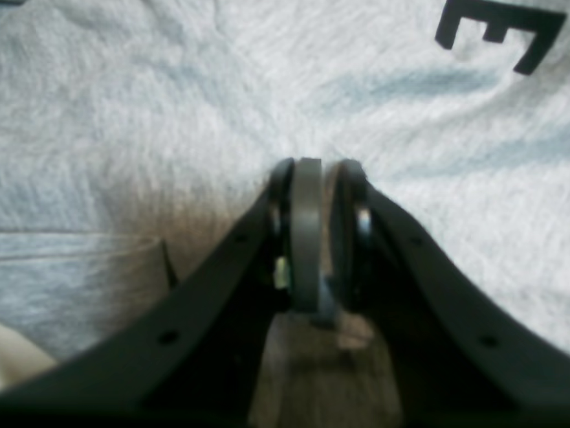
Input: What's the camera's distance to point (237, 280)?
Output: 2.8 in.
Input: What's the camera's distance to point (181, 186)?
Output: 4.7 in.
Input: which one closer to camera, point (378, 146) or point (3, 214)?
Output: Point (378, 146).
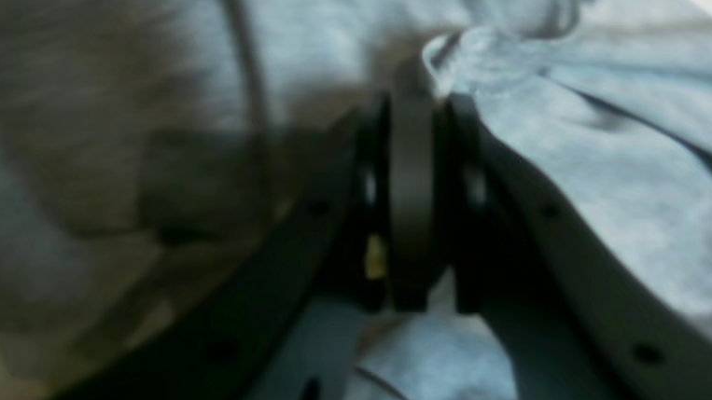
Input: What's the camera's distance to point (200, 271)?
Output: 5.8 in.
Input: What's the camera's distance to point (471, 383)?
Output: 6.0 in.
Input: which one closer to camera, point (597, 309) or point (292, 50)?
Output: Point (597, 309).
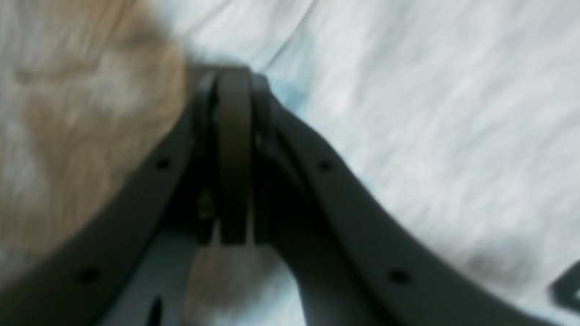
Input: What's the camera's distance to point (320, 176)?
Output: 3.2 in.
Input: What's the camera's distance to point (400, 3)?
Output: 4.7 in.
